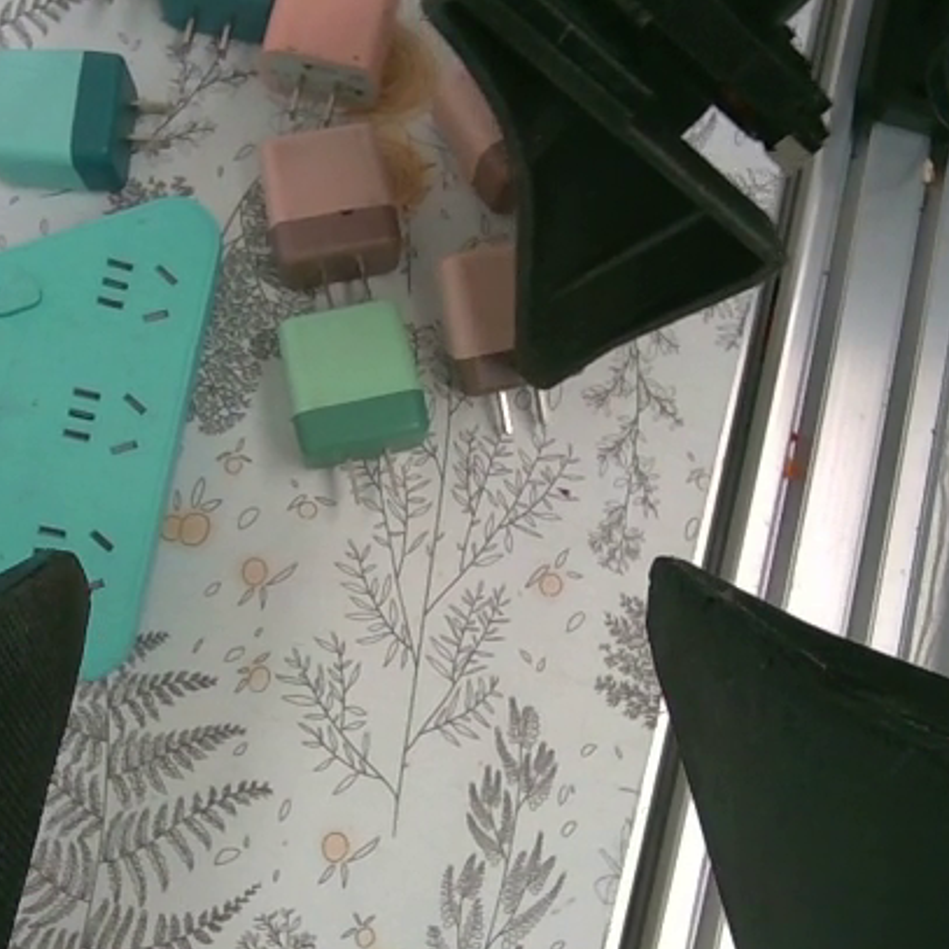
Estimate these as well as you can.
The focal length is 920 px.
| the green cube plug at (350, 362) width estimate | 4 cm |
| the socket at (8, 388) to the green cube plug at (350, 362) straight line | 10 cm |
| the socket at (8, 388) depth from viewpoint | 27 cm |
